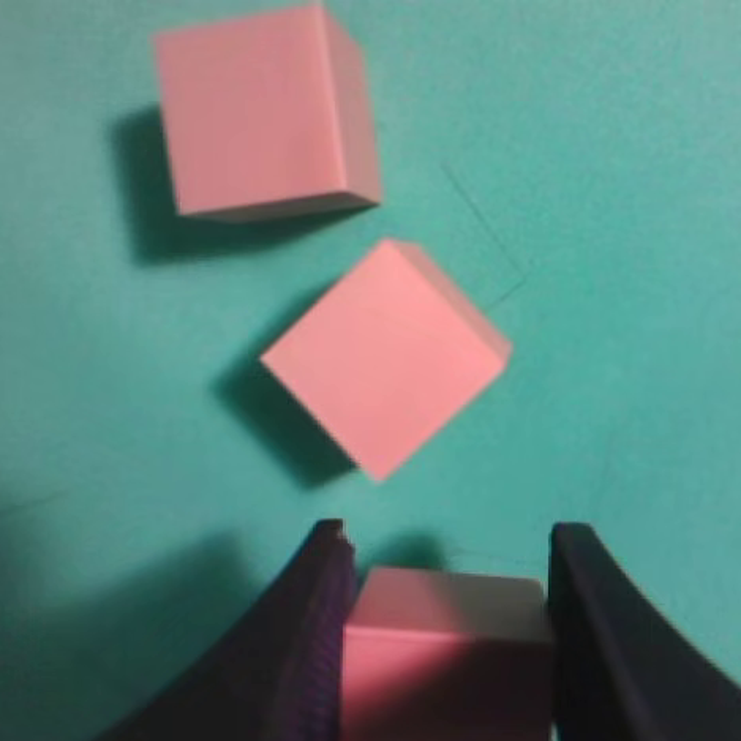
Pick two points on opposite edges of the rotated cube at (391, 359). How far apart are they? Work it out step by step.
Real span: about 2.9 cm
Endpoints: (329, 291), (448, 420)
Apparent span = sqrt((448 - 329)^2 + (420 - 291)^2) = 176 px
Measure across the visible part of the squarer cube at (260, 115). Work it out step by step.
Real span: about 3.9 cm
Endpoints: (162, 129), (369, 101)
Apparent span = sqrt((369 - 162)^2 + (129 - 101)^2) = 209 px
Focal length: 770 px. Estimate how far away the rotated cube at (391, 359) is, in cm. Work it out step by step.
Distance from the camera = focal length * real span / apparent span = 770 * 2.9 / 176 = 12.7 cm
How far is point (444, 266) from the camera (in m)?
0.156
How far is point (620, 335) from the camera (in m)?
0.154
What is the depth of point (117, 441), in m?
0.167
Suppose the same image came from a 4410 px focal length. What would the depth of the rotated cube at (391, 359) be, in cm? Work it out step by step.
Distance from the camera = focal length * real span / apparent span = 4410 * 2.9 / 176 = 72.7 cm
